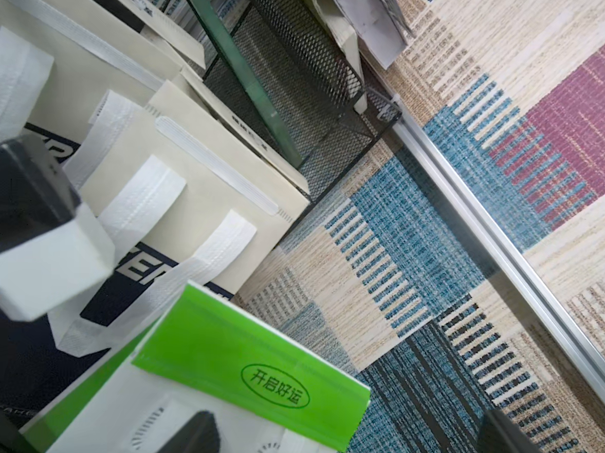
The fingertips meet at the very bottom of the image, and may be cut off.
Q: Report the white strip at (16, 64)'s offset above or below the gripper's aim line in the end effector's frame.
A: The gripper should go 8.2 cm up.
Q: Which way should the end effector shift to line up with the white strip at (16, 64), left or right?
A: Left, that's it.
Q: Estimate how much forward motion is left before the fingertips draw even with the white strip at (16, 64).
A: 15.1 cm forward.
